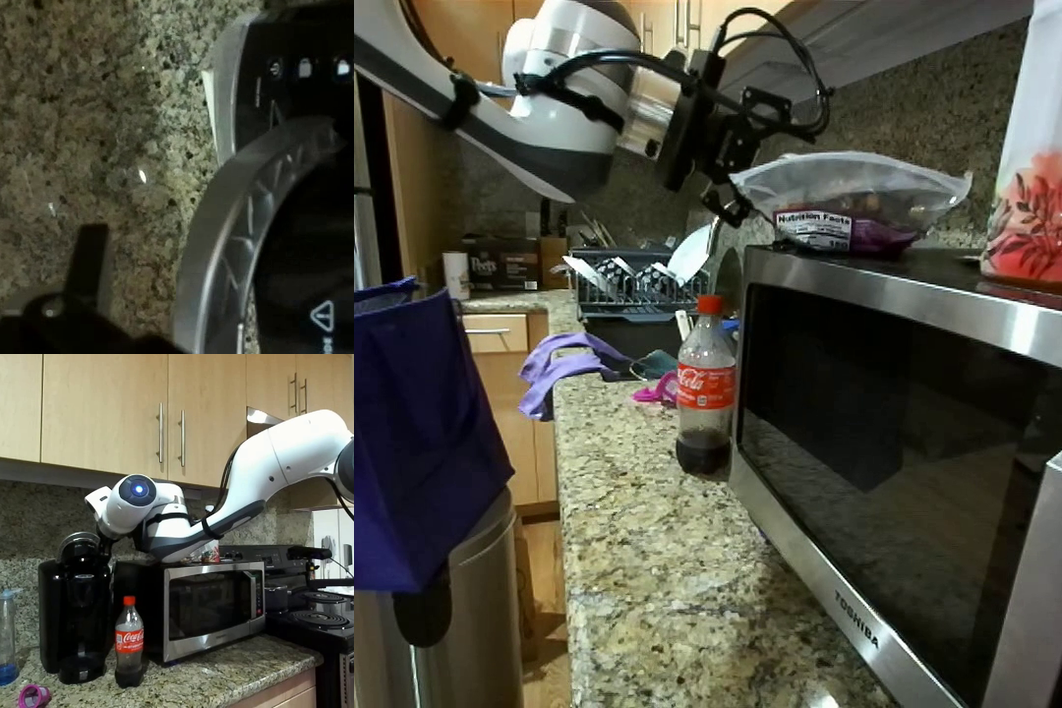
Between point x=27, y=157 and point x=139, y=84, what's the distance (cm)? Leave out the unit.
9.9
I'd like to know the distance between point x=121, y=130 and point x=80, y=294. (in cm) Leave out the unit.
35.3
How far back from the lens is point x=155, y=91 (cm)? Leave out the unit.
47.4
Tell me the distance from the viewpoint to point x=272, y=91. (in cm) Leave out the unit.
27.6
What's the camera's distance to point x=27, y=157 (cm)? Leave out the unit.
45.1
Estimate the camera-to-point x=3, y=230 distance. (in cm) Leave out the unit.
45.5
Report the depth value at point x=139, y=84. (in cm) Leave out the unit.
46.9
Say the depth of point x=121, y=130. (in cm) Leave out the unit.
47.1
